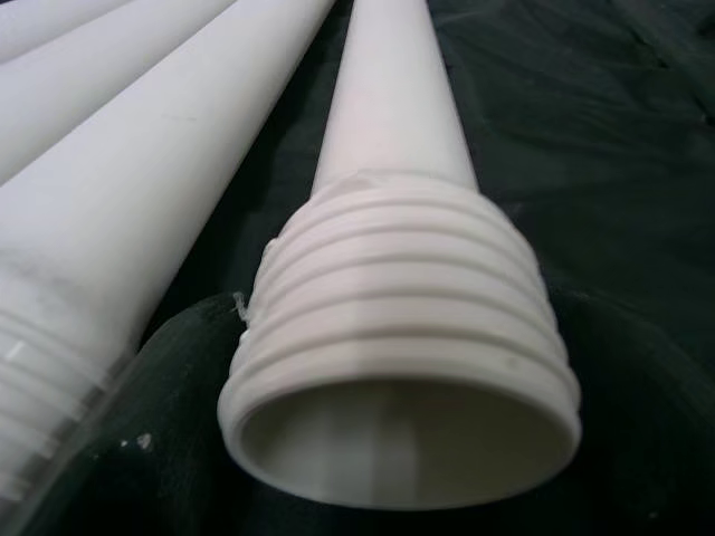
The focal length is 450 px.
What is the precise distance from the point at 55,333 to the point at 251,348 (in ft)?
0.099

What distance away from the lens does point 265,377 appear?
57mm

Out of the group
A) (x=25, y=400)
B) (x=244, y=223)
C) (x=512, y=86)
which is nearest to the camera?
(x=25, y=400)

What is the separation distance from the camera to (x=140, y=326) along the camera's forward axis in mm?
82

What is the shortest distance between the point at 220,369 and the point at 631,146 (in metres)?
0.158

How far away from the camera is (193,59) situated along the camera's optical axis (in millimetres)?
132

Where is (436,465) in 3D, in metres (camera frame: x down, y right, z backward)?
(0.032, 0.013, -0.071)

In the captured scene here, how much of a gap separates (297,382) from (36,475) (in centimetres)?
3.9

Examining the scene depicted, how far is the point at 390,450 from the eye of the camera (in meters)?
0.070

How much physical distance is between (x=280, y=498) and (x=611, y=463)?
0.051 meters

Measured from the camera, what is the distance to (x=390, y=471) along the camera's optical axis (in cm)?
7.0

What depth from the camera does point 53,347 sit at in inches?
2.57

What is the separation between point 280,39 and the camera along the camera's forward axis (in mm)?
165

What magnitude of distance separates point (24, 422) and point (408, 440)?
0.054 m

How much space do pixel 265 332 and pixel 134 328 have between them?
33mm

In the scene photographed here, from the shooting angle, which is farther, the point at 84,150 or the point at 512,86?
the point at 512,86

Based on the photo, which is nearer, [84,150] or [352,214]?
[352,214]

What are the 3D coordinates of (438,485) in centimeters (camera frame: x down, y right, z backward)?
(3.5, 1.3, -7.0)

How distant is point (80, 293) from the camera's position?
0.237ft

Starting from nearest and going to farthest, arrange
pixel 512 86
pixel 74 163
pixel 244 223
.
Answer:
1. pixel 74 163
2. pixel 244 223
3. pixel 512 86

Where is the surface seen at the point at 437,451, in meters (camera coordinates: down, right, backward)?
(0.030, 0.013, -0.071)

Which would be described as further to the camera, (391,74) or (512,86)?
(512,86)

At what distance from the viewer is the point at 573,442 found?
6.0cm
